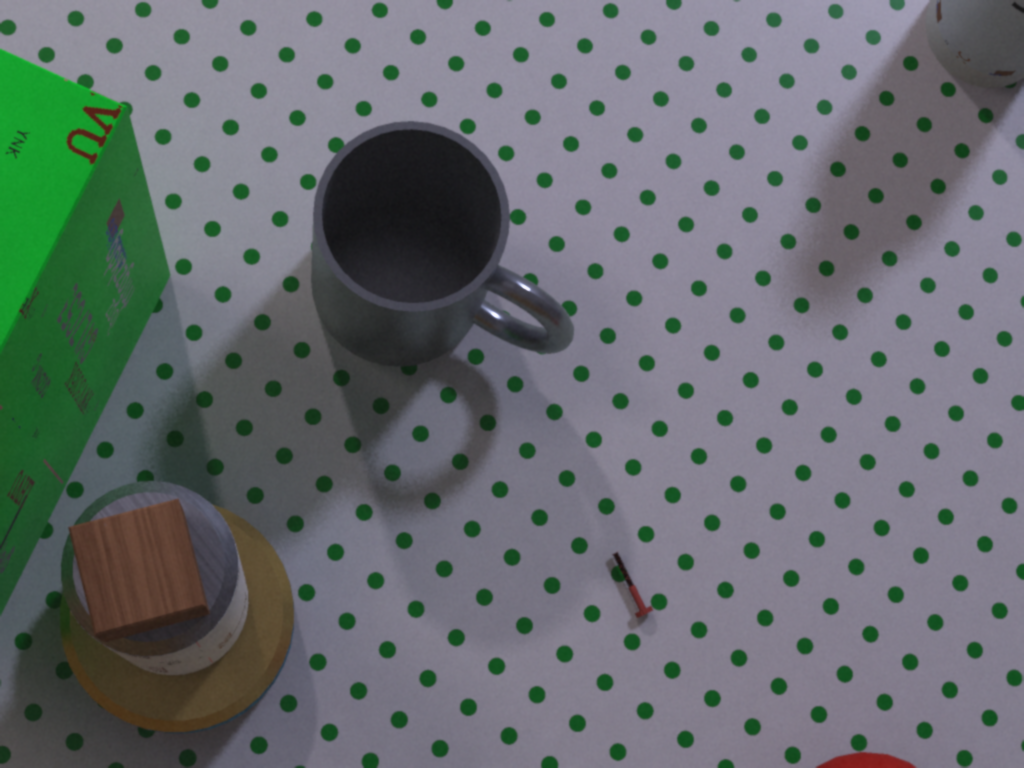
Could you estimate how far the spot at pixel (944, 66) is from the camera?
844 millimetres
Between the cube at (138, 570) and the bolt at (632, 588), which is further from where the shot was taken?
the bolt
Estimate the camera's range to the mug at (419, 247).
803 millimetres
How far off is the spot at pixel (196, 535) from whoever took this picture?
609 millimetres
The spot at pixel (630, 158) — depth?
823 millimetres
